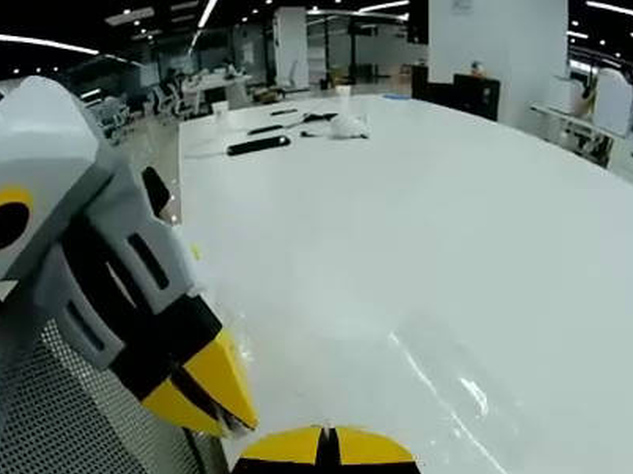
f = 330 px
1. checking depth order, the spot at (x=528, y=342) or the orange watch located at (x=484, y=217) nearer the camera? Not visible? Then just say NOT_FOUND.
NOT_FOUND
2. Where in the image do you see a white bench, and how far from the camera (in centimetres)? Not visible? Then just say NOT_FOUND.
(x=528, y=287), 34.1 centimetres
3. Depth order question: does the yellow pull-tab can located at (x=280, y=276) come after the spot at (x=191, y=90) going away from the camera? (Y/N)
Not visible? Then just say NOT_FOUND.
NOT_FOUND
